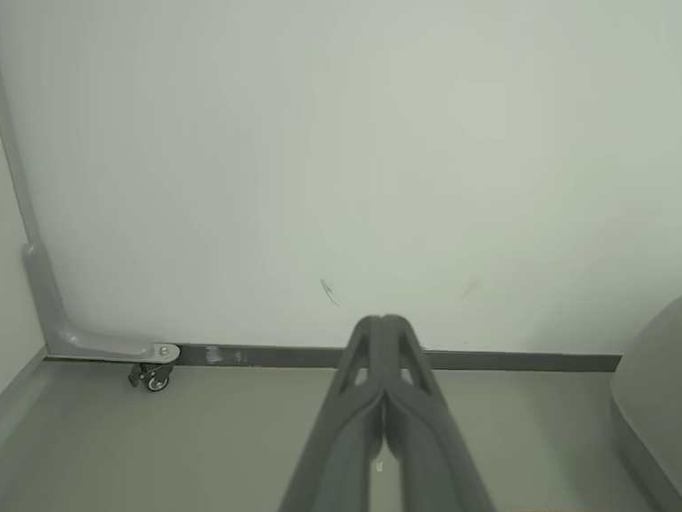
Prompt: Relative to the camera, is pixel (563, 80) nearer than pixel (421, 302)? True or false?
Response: True

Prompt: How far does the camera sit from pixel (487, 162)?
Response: Its depth is about 64.2 cm.

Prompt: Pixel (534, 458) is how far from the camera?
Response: The depth is 65.0 cm.

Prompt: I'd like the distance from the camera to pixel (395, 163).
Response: Somewhere near 64.3 cm.

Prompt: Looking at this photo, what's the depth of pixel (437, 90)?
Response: 59.6 cm from the camera.

